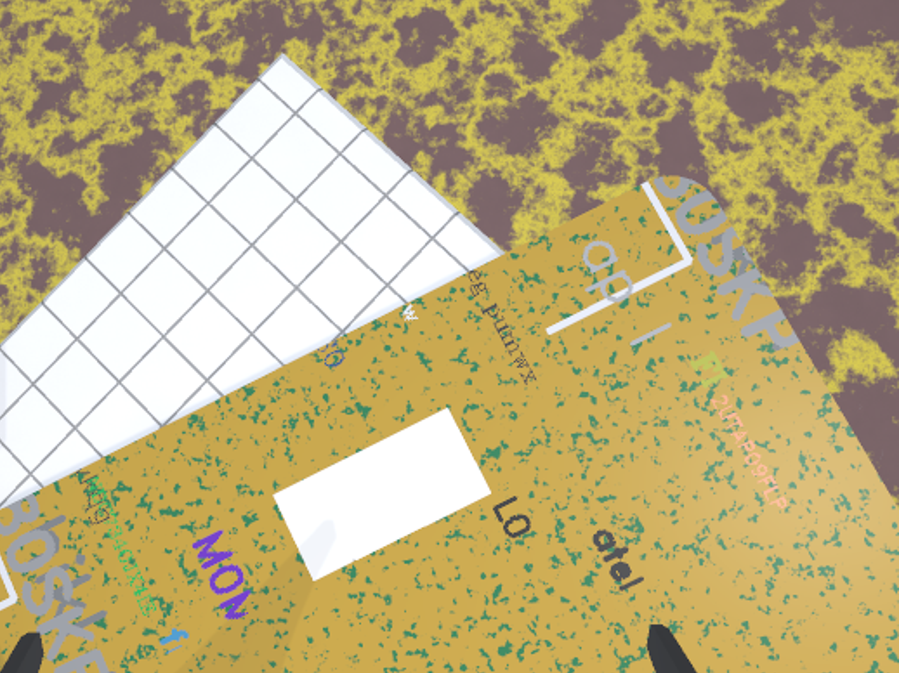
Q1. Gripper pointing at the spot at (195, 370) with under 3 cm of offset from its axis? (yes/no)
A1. no

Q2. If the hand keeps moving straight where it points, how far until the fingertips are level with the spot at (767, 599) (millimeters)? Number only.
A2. 91

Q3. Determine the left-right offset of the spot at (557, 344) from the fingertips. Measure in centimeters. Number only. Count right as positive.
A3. 6.4

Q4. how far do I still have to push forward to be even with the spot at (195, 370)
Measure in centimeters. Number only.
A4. 14.1

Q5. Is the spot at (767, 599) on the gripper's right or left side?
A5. right

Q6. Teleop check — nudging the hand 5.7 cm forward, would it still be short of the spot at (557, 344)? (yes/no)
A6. yes

